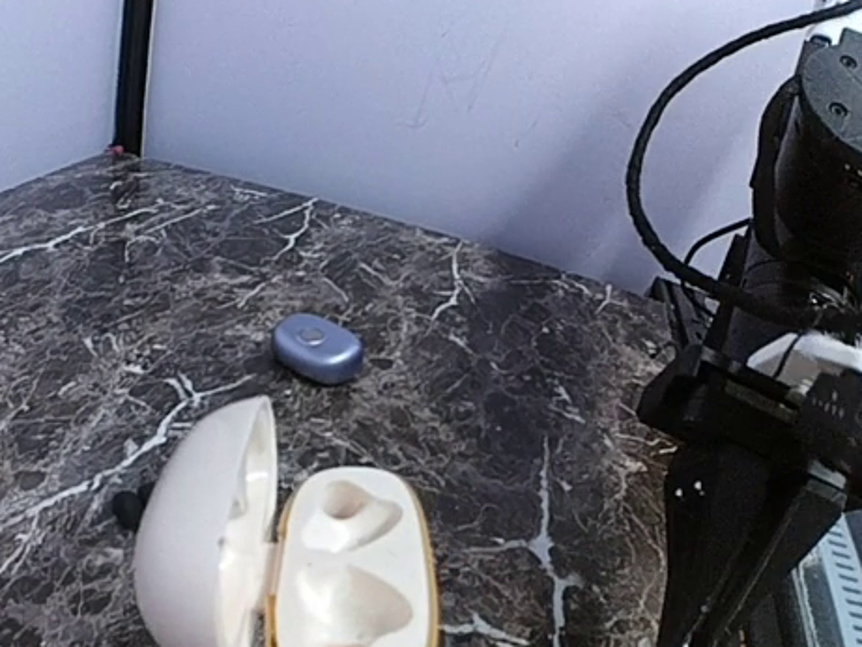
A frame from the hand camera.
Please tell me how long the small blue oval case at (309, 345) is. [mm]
62 mm, roughly.

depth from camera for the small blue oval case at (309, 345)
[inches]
Depth: 16.2 in.

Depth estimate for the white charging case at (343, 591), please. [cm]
I'd estimate 8.4 cm.

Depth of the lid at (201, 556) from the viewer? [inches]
Estimated at 2.8 in.

